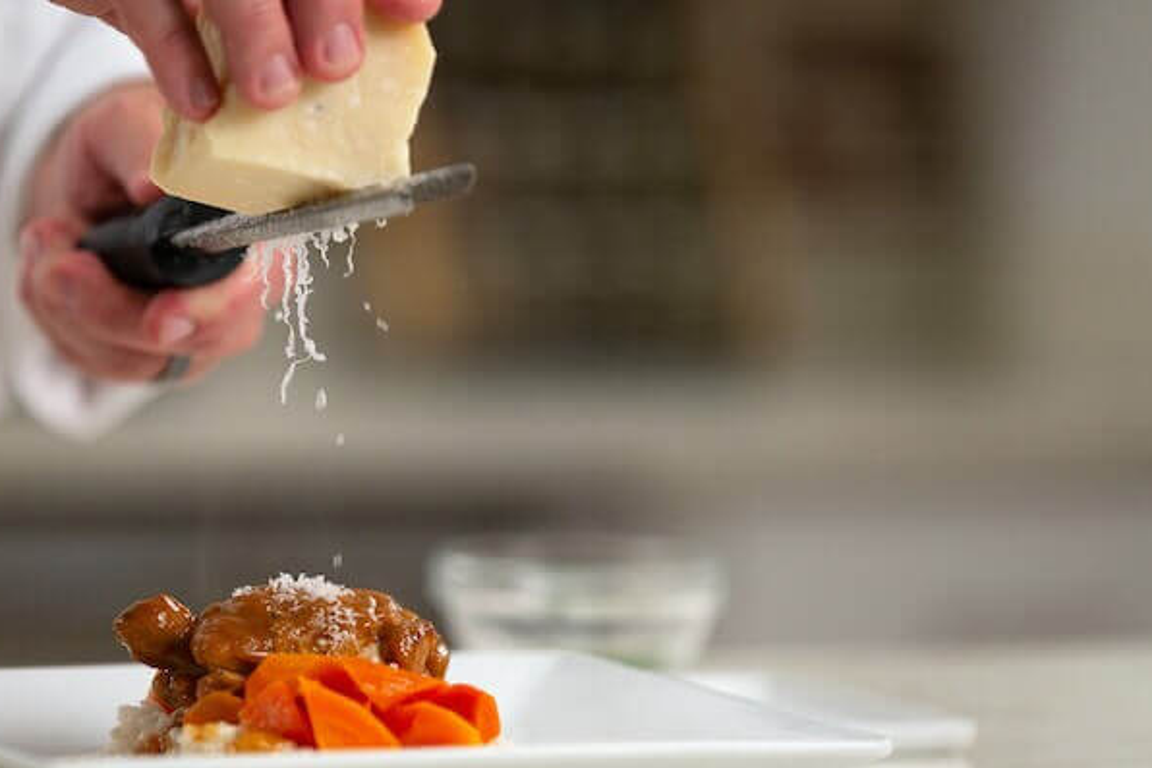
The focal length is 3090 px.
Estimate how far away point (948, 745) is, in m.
1.059
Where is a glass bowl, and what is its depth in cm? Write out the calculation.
Pixel: (578, 596)
Opposite edges: (432, 585), (718, 604)
Span in the image = sqrt((718 - 432)**2 + (604 - 585)**2) = 287 px
Physical span ~ 12.0 cm
Distance from the camera = focal length * physical span / span in the image = 3090 * 12.0 / 287 = 129.2 cm
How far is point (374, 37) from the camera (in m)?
0.928
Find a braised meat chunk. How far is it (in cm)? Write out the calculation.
Pixel: (273, 633)
Opposite edges: (122, 641), (432, 625)
Span in the image = sqrt((432 - 122)**2 + (641 - 625)**2) = 310 px
Physical span ~ 9.0 cm
Distance from the camera = focal length * physical span / span in the image = 3090 * 9.0 / 310 = 89.7 cm
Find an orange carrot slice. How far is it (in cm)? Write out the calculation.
Pixel: (385, 681)
Opposite edges: (319, 678), (437, 689)
Span in the image = sqrt((437 - 319)**2 + (689 - 678)**2) = 119 px
Physical span ~ 3.3 cm
Distance from the camera = focal length * physical span / span in the image = 3090 * 3.3 / 119 = 85.7 cm
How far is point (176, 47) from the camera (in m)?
0.916
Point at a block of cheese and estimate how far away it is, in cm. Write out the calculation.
Pixel: (304, 130)
Opposite edges: (159, 186), (430, 82)
Span in the image = sqrt((430 - 159)**2 + (186 - 82)**2) = 290 px
Physical span ~ 8.6 cm
Distance from the camera = focal length * physical span / span in the image = 3090 * 8.6 / 290 = 91.6 cm
